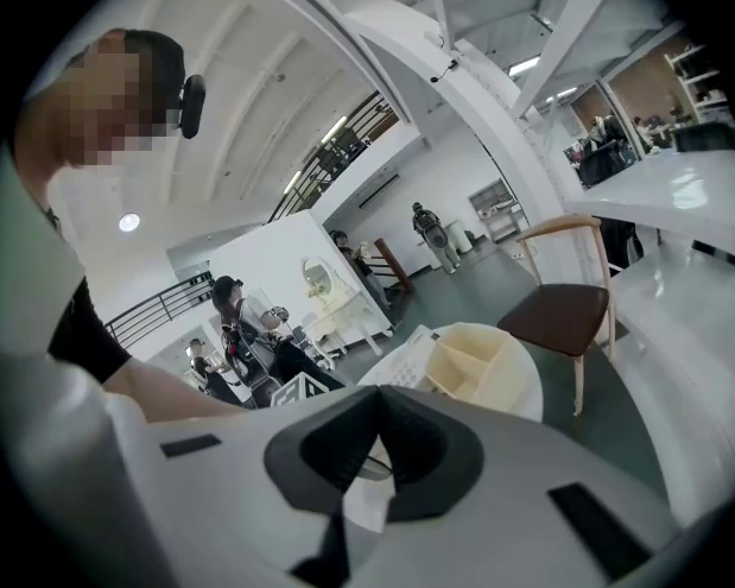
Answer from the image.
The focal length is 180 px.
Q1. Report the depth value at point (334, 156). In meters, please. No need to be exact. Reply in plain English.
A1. I'd say 3.4 m.

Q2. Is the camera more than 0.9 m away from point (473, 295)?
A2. Yep

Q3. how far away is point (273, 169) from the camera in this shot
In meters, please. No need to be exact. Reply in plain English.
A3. 5.4 m or so.

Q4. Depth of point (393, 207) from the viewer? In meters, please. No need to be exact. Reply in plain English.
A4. Approximately 4.1 m.

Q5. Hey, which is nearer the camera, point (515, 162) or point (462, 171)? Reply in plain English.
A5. Point (515, 162) sits closer.

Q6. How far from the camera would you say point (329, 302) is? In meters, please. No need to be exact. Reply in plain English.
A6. Roughly 2.6 m from the viewpoint.

